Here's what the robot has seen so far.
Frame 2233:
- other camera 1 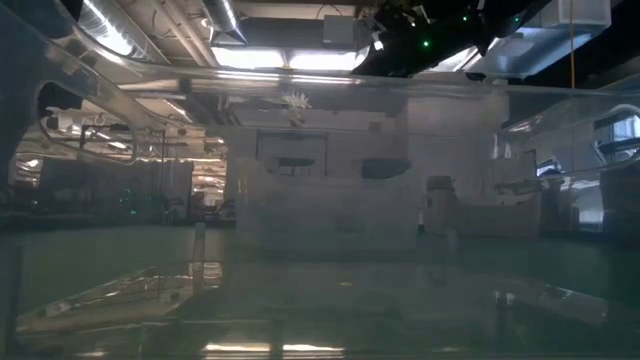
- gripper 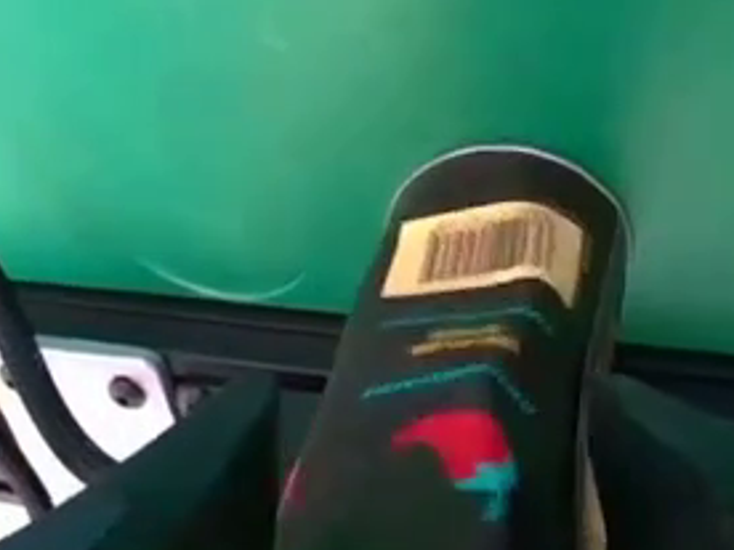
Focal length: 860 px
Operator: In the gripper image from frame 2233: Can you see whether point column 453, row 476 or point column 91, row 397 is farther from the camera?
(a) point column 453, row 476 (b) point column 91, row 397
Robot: b
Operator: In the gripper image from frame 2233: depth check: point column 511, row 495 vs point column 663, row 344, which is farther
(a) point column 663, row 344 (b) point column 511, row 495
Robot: a
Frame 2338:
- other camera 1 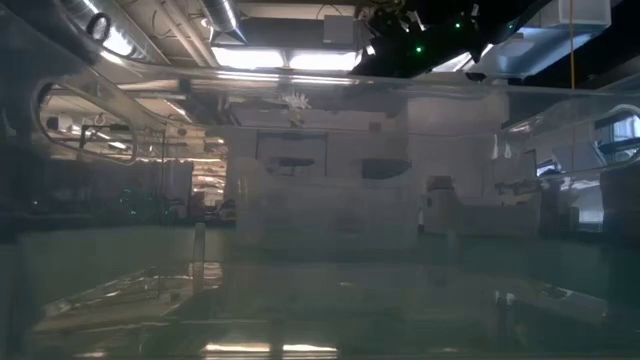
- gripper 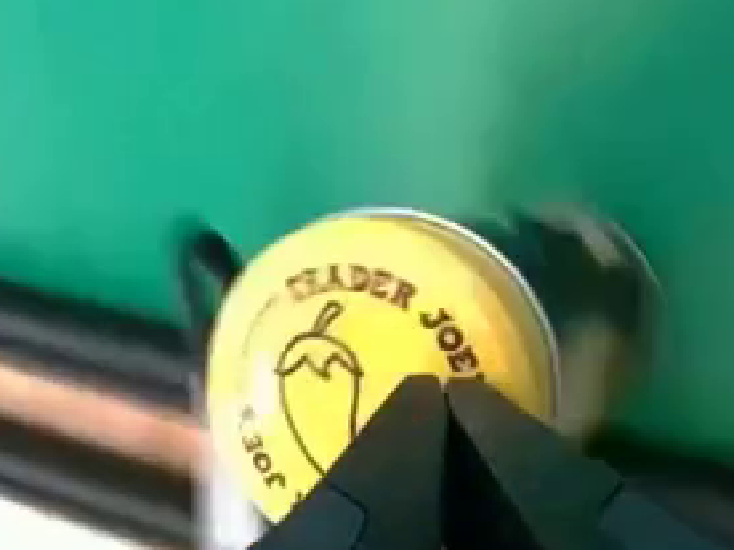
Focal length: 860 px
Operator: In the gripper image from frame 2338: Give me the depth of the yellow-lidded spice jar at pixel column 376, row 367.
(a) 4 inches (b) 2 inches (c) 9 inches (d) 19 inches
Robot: a
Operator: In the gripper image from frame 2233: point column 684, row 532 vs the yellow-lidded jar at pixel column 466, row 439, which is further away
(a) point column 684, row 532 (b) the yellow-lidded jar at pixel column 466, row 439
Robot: b
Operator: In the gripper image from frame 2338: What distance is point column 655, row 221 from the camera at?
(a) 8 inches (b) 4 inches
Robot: a
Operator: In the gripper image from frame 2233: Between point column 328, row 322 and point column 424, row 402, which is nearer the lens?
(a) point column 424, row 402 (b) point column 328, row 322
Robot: a
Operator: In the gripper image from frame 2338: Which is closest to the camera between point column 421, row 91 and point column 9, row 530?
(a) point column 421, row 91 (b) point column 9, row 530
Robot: a
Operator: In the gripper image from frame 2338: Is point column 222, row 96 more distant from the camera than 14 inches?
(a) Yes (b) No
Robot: b
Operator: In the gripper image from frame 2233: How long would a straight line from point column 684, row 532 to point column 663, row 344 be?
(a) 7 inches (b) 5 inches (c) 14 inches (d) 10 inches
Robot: b
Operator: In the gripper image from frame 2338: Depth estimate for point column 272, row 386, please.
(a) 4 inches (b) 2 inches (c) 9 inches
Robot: a
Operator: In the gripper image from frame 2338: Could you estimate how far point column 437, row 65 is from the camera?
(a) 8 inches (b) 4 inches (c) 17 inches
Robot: a
